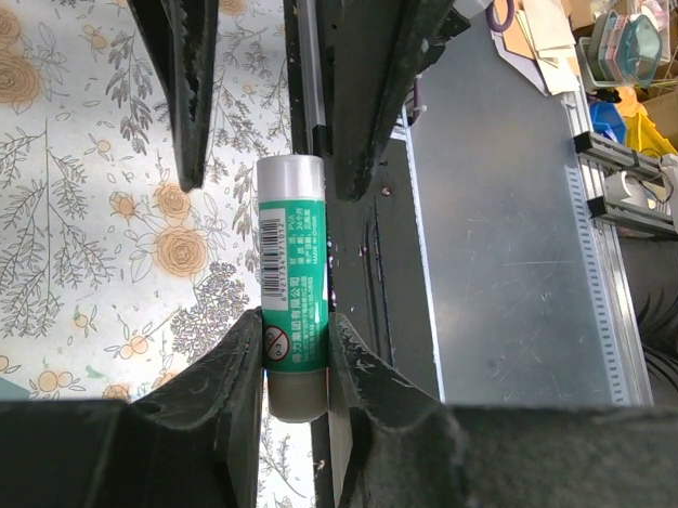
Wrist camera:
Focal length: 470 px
[request] Tell me if the glue stick at (292,260) would slide into a 4 cm opening without touching the sides. (Y/N)
[reply] Y
[request] Can you estimate how long the glue stick at (292,260) is? Report lengths in cm. Digits only.
[reply] 7.4
[request] Please tell me the depth of the glue stick at (292,260) as seen from the camera. Report lengths in cm. Digits only.
[reply] 12.7
